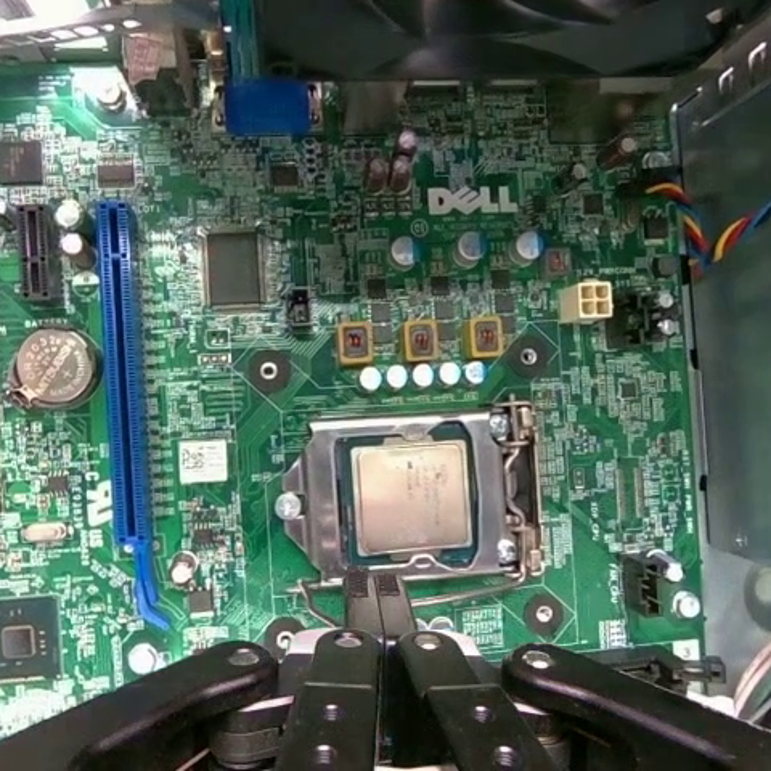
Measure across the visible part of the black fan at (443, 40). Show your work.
True span ≈ 9.0 cm
Edge pixels: (262, 40), (722, 40)
Apparent span = 722 - 262 = 460 px
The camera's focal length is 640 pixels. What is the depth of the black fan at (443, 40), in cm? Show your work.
Depth = focal length · true span / apparent span = 640 · 9.0 / 460 = 12.5 cm
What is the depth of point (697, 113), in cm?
19.2
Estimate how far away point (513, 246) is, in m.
0.18
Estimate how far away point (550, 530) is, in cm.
18.6
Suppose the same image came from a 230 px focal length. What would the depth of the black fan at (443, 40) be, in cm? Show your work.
Depth = focal length · true span / apparent span = 230 · 9.0 / 460 = 4.5 cm
